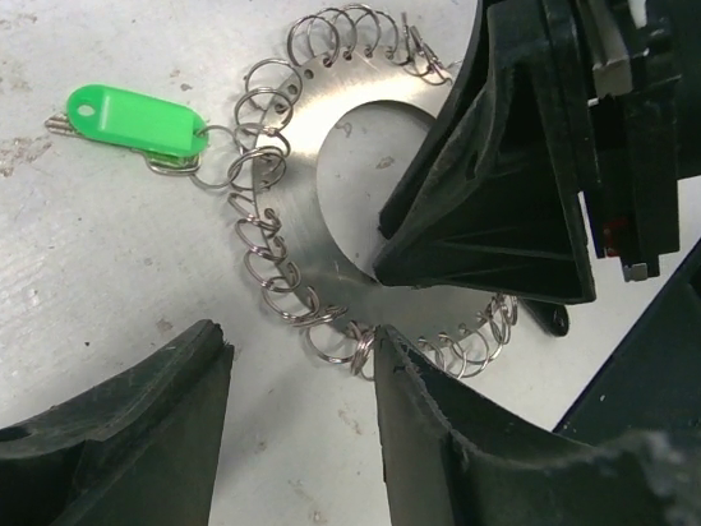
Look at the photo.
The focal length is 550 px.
The depth at the green-headed tag near 135,120 is 0.187 m.
Of the surface at 381,156 and the surface at 10,328, the one farther from the camera is the surface at 381,156.
From the viewpoint of this photo, the surface at 133,184 is 0.192 m away.
The real-world distance between the surface at 416,267 and the surface at 113,19 is approximately 0.146 m.
The distance between the lens and the surface at 416,267 is 0.215 m.
